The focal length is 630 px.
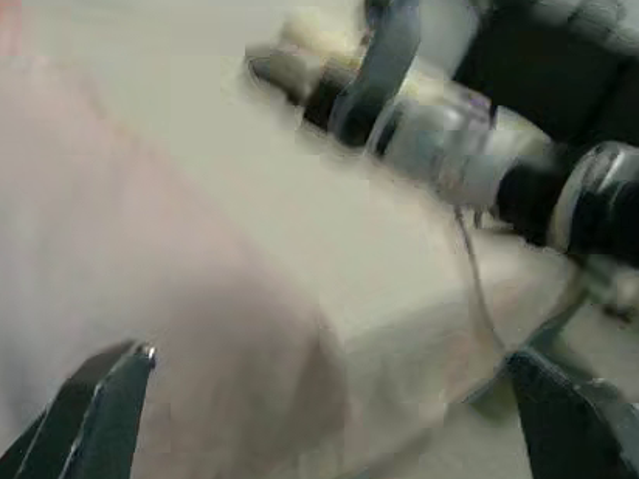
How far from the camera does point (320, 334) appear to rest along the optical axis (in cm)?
42.0

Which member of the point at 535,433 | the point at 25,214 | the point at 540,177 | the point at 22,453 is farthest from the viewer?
the point at 540,177

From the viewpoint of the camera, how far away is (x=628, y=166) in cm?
33.8

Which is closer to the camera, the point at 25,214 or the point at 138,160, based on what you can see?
the point at 25,214

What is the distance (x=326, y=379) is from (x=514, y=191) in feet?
0.572

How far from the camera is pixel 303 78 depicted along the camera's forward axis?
0.425 metres

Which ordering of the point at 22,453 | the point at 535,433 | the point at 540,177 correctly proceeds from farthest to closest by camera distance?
the point at 540,177, the point at 535,433, the point at 22,453

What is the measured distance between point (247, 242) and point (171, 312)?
8.7 cm

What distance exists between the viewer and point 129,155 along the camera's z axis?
38.1 cm

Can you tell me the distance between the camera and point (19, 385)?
0.248 m

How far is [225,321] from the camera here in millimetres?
349

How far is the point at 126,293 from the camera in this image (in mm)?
298

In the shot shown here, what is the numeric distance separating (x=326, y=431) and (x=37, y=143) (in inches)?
10.94

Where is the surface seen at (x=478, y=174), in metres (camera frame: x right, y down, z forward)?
(0.094, -0.039, 0.387)

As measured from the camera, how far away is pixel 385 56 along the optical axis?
385 mm

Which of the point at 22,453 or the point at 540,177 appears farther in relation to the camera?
the point at 540,177

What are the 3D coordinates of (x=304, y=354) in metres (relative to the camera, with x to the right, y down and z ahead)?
(-0.011, 0.074, 0.410)

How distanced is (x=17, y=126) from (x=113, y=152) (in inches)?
2.21

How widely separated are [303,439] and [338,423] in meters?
0.036

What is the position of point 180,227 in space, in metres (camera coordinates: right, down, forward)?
(-0.079, -0.007, 0.351)

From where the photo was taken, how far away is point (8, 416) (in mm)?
242

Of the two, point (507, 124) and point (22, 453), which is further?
point (507, 124)

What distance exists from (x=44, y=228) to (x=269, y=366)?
6.36 inches
